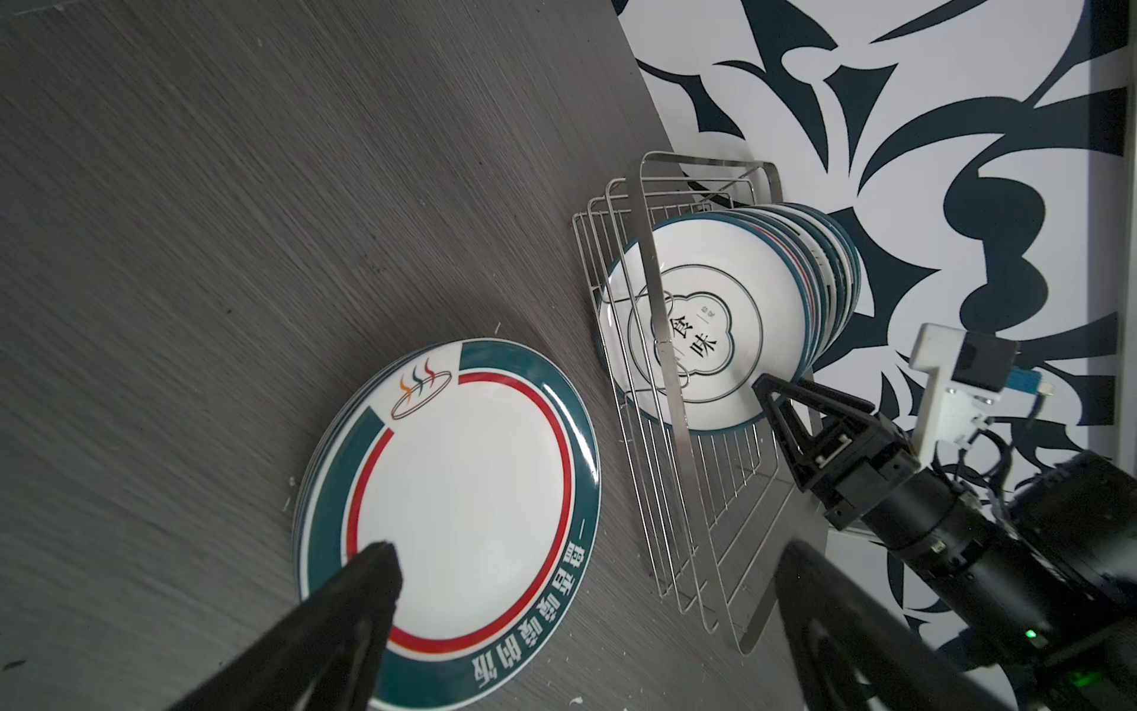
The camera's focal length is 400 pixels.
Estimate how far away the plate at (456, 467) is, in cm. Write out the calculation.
True span ≈ 20.0 cm
Edge pixels: (367, 385), (539, 648)
Apparent span = √((539 - 367)² + (648 - 385)²) = 314 px
Depth = focal length × true span / apparent span = 400 × 20.0 / 314 = 25.5 cm
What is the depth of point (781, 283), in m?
0.313
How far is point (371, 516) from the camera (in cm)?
22.2
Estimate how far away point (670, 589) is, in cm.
45.6
